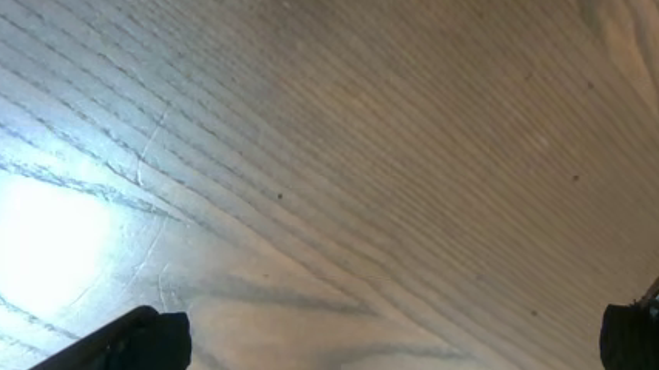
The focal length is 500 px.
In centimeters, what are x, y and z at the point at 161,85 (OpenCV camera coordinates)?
(-6.2, -3.7, 19.5)

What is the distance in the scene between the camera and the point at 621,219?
28.3 cm

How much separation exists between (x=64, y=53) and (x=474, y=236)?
0.659 ft

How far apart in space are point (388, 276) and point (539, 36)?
0.14m

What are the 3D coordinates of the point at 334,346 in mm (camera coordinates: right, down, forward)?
(3, 87, 277)

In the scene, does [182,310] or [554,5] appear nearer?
[554,5]

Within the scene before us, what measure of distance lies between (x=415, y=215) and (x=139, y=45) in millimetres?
142

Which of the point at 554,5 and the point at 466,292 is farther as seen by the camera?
the point at 466,292

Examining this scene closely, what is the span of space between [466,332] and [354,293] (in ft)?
0.27

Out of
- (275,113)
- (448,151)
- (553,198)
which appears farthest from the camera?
(553,198)

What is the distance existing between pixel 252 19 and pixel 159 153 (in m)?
0.07

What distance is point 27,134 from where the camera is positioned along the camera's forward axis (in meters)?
0.19

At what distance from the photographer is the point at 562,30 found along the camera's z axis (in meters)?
0.22

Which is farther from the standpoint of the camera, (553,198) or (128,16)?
(553,198)

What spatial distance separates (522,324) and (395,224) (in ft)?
0.41

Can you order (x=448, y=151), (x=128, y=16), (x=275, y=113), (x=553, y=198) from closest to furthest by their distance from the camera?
1. (x=128, y=16)
2. (x=275, y=113)
3. (x=448, y=151)
4. (x=553, y=198)

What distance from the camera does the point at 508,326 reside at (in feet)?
0.99

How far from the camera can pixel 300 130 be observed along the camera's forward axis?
0.702ft

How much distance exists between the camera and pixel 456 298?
0.924 feet

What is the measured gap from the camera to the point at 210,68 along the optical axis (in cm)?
19.5

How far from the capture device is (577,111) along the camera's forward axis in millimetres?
240

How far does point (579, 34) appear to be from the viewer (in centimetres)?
21.9

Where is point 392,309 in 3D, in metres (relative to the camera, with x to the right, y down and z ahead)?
(0.035, 0.067, 0.275)
